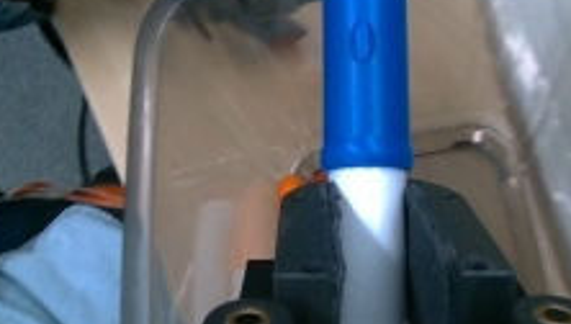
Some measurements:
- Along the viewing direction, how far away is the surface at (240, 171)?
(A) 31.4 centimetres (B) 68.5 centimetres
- A
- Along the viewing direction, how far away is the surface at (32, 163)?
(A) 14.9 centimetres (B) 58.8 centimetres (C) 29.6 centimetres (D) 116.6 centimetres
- D
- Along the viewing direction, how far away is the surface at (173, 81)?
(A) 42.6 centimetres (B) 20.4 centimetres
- B
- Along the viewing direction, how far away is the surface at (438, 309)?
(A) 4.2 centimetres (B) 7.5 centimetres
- B
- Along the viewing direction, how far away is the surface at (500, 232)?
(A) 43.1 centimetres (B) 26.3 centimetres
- B
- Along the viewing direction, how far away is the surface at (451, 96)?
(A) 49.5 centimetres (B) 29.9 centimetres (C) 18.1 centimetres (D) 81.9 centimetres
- B
